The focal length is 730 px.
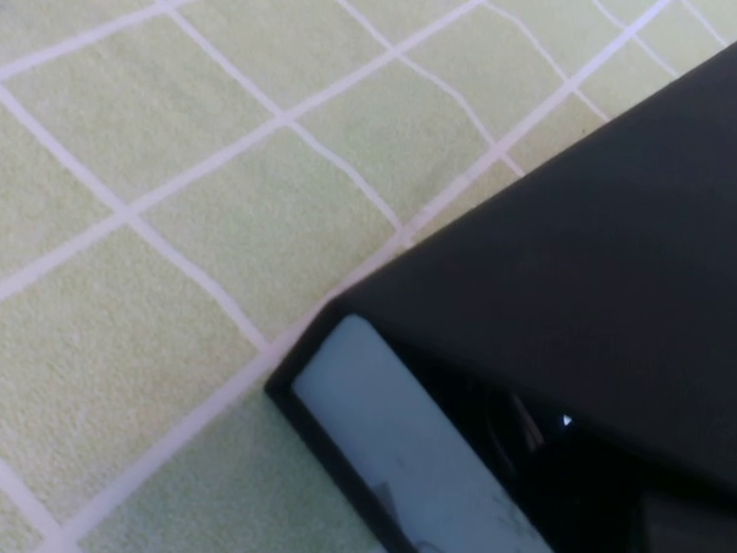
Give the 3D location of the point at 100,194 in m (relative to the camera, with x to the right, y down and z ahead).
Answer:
(-0.053, -0.016, 0.145)

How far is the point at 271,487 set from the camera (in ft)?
0.42

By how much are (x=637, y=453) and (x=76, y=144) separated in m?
0.12

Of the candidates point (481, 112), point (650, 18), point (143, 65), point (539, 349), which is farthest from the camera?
point (650, 18)

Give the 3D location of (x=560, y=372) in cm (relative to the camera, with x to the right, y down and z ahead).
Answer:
(3.0, 1.5, 11.5)

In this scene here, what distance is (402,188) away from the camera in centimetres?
17.8

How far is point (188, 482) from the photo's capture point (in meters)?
0.12

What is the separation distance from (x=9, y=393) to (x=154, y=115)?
0.226 ft

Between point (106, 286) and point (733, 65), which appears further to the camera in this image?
point (733, 65)

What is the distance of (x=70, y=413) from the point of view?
121mm

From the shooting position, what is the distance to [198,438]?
0.13m

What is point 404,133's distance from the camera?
0.617 feet

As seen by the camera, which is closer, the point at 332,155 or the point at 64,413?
the point at 64,413

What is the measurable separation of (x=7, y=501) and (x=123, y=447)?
0.02m

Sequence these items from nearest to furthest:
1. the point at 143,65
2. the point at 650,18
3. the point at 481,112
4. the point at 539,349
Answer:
the point at 539,349
the point at 143,65
the point at 481,112
the point at 650,18

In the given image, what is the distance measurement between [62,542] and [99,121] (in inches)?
3.33

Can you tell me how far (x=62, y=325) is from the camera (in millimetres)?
128

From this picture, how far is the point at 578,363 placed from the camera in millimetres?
118

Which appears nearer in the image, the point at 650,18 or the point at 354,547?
the point at 354,547

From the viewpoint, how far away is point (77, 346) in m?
0.13

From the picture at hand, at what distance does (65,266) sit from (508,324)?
80mm

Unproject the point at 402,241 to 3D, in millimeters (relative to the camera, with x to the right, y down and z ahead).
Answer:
(8, -8, 170)

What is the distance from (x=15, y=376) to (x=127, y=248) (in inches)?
1.26
